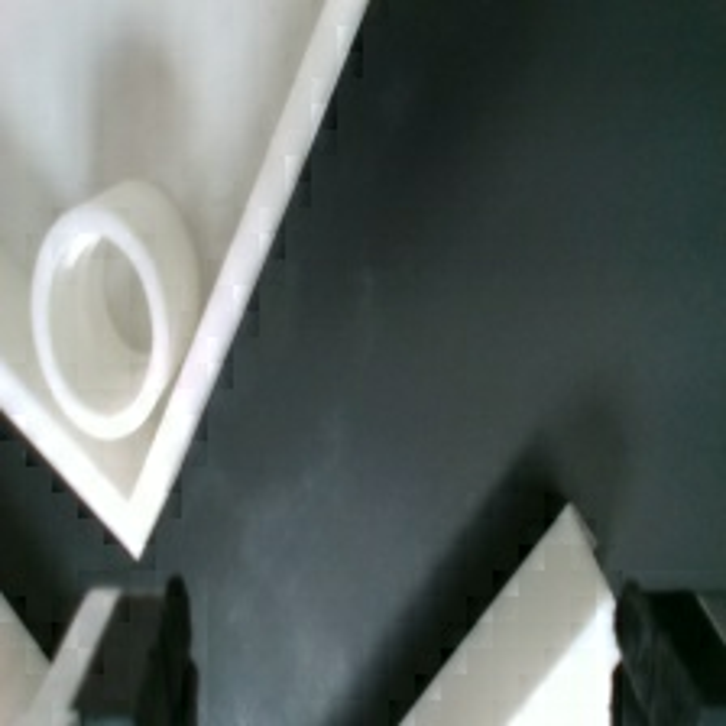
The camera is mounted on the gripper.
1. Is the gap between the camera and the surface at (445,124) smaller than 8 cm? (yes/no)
no
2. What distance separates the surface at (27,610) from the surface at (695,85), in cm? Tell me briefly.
About 22.2 cm apart.
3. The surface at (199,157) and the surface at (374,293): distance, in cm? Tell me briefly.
About 5.4 cm, straight-line.
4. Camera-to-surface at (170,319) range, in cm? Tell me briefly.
Roughly 12.5 cm.
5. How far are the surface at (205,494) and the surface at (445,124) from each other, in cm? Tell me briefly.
Best guess: 9.7 cm.
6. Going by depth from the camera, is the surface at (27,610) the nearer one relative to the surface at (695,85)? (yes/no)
no
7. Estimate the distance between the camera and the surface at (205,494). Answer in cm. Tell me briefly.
About 16.1 cm from the camera.
